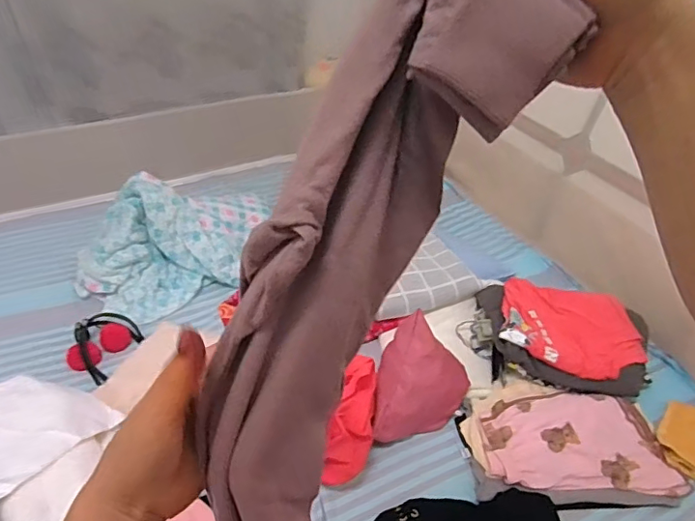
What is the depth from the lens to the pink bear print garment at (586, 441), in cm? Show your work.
Edge pixels: (484, 470), (691, 486)
Actual span across the view ≈ 43.1 cm
Span in pixels = sqrt((691 - 484)^2 + (486 - 470)^2) = 208 px
Focal length ≈ 540 px
Depth = focal length * actual span / span in pixels = 540 * 43.1 / 208 = 111.9 cm
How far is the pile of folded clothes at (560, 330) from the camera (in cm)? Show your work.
Edge pixels: (477, 308), (647, 340)
Actual span across the view ≈ 40.4 cm
Span in pixels = sqrt((647 - 477)^2 + (340 - 308)^2) = 173 px
Depth = focal length * actual span / span in pixels = 540 * 40.4 / 173 = 126.1 cm
